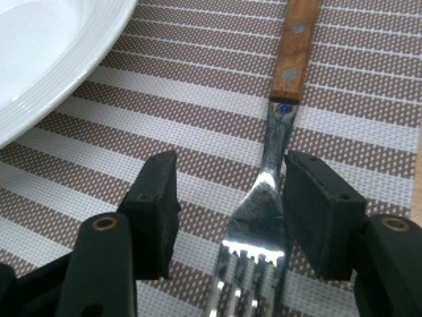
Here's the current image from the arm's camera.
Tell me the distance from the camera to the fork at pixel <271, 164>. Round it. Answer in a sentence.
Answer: It's 4 in away.
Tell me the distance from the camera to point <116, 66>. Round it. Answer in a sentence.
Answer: It's 6 in away.
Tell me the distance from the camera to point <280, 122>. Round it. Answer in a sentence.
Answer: It's 5 in away.
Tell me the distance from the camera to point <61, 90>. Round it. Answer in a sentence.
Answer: It's 4 in away.
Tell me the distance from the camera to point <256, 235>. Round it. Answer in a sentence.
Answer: It's 4 in away.
